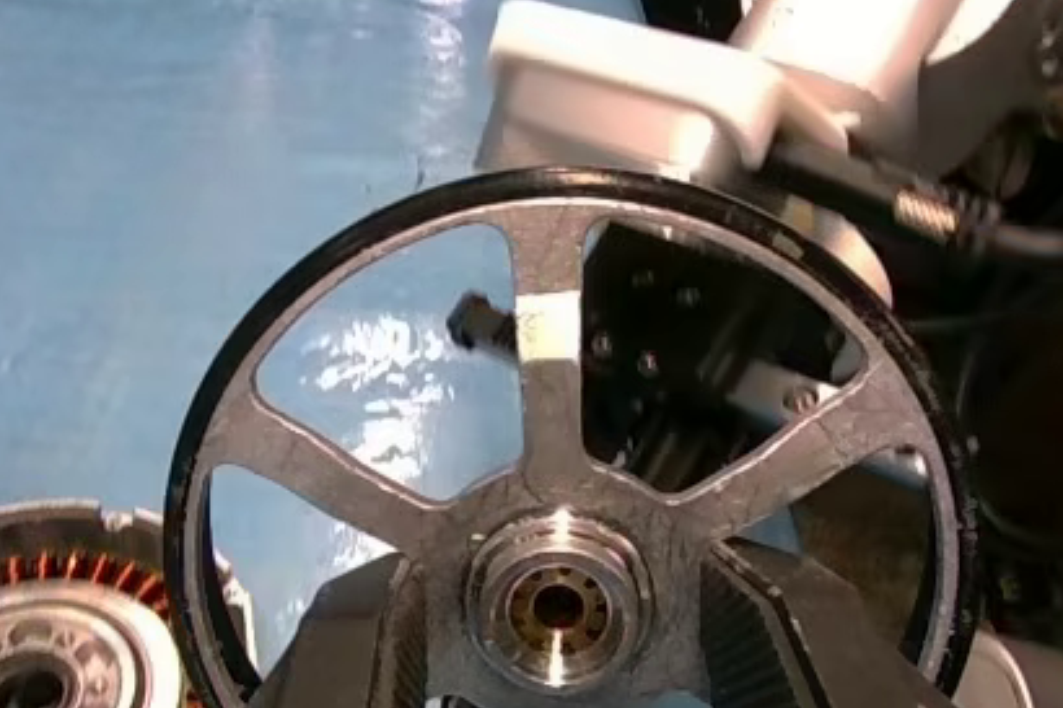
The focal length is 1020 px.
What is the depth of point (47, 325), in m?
0.300
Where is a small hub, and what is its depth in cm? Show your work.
Pixel: (556, 587)
Edge pixels: (470, 601), (649, 601)
Size in the image = 649 - 470 = 179 px
Real size ≈ 1.7 cm
Depth = focal length × real size / size in the image = 1020 × 1.7 / 179 = 9.7 cm
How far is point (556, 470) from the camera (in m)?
0.099
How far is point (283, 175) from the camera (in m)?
0.370
